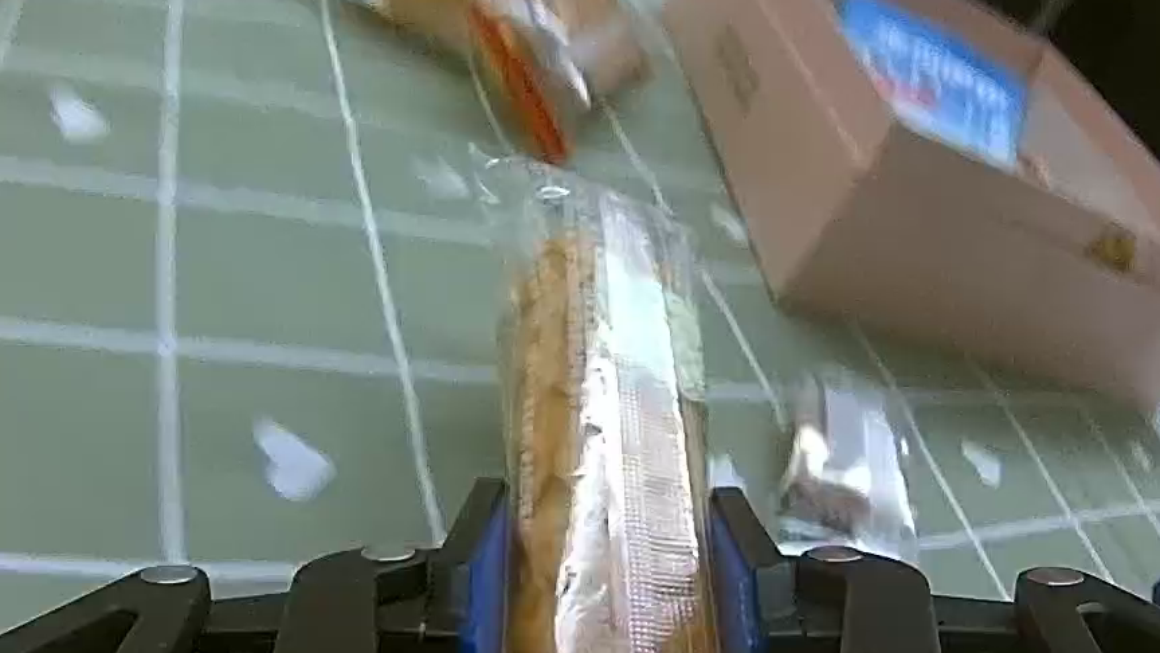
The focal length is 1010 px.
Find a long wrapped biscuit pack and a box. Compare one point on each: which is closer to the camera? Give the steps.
Long wrapped biscuit pack: pixel (606, 453), depth ~ 13.8 cm
Box: pixel (935, 173), depth ~ 27.8 cm
Compare the depths: 13.8 < 27.8
Closer: long wrapped biscuit pack
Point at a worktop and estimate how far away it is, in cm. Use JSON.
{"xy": [90, 239], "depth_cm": 19.8}
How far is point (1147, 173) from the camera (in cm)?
40.7
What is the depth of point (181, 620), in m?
0.083
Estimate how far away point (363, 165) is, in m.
0.261
